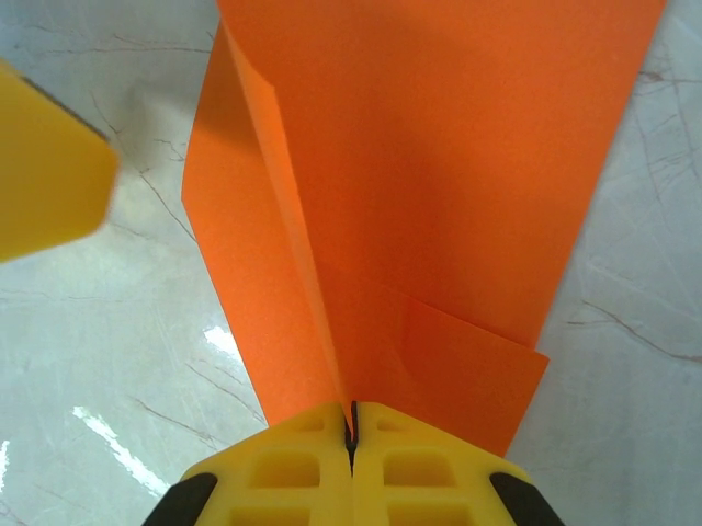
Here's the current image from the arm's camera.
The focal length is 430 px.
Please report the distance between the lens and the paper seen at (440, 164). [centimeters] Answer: 9.2 cm
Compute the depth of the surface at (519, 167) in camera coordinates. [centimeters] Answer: 8.7 cm
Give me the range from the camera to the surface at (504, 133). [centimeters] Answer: 8.7 cm
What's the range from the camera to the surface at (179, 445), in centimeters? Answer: 11.9 cm
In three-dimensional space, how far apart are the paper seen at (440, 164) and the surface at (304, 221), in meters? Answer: 0.034 m
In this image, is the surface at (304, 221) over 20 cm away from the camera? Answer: No
